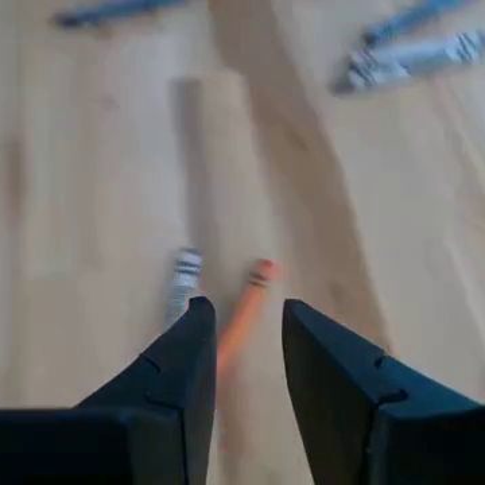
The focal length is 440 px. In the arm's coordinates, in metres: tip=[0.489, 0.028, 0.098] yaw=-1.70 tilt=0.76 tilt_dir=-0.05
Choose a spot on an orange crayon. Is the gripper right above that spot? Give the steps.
Orange crayon: at (244, 313)
Where the gripper would land: (251, 368)
Error right in the image ≈ -0.002 m
Error up in the image ≈ 0.026 m
Image right, in the arm's axes = (cos(yaw), sin(yaw)) = (cos(-1.70), sin(-1.70)) = (-0.129, -0.992)
Image up, in the arm's axes = (-sin(yaw), cos(yaw)) = (0.992, -0.129)
Move = error right × image right + error up × image up = -0.002 × (-0.129, -0.992) + 0.026 × (0.992, -0.129) = (0.026, -0.001) m
Target = tip + move = (0.489, 0.028) + (0.026, -0.001) = (0.515, 0.027) m
Distance to move = √(0.026² + (-0.001)²) = 0.026 m
Lined up (within 0.02 m)? 0.026 ≥ 0.02, so no
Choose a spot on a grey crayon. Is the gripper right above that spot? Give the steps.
Grey crayon: at (181, 284)
Where the gripper would land: (251, 368)
Error right in the image ≈ -0.035 m
Error up in the image ≈ 0.041 m
Image right, in the arm's axes = (cos(yaw), sin(yaw)) = (cos(-1.70), sin(-1.70)) = (-0.129, -0.992)
Image up, in the arm's axes = (-sin(yaw), cos(yaw)) = (0.992, -0.129)
Move = error right × image right + error up × image up = -0.035 × (-0.129, -0.992) + 0.041 × (0.992, -0.129) = (0.045, 0.029) m
Target = tip + move = (0.489, 0.028) + (0.045, 0.029) = (0.534, 0.057) m
Distance to move = √(0.045² + 0.029²) = 0.054 m
Lined up (within 0.02 m)? 0.054 ≥ 0.02, so no
